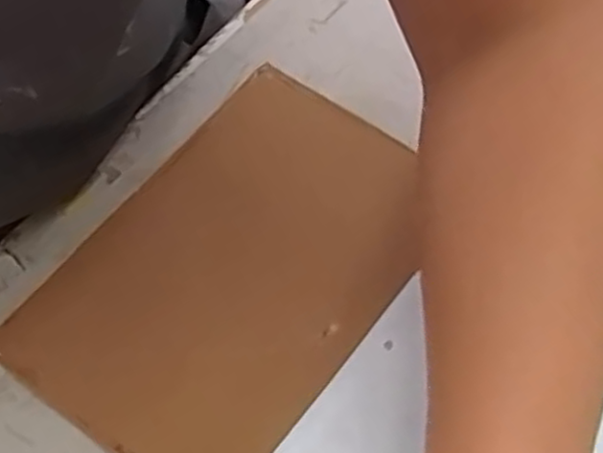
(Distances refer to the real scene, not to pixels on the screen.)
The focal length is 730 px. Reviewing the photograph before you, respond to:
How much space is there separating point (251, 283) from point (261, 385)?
50mm

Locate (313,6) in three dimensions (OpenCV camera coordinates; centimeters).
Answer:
(0.5, -12.1, 42.1)

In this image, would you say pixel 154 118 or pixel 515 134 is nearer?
pixel 515 134

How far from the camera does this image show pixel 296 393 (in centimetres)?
30.1

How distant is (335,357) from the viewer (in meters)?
0.313

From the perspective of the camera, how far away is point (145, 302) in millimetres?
318

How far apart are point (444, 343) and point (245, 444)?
0.101 metres

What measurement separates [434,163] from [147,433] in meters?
0.154

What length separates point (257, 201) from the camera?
35.9 cm

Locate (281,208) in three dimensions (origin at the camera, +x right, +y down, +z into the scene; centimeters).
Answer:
(-1.1, -0.8, 35.8)

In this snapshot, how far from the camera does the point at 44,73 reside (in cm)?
25.4

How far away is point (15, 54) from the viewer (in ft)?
0.787

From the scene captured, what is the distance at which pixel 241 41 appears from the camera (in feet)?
1.327

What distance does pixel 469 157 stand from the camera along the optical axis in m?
0.246

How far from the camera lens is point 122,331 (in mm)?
309

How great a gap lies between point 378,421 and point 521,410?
8.7 cm

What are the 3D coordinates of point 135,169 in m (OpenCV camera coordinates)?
(-0.082, -0.027, 0.352)

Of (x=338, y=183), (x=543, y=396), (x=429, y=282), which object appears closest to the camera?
(x=543, y=396)

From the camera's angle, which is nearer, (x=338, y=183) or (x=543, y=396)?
(x=543, y=396)

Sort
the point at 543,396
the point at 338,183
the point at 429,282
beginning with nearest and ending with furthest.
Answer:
the point at 543,396 < the point at 429,282 < the point at 338,183

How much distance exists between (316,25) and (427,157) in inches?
6.74

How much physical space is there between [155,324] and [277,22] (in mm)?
190
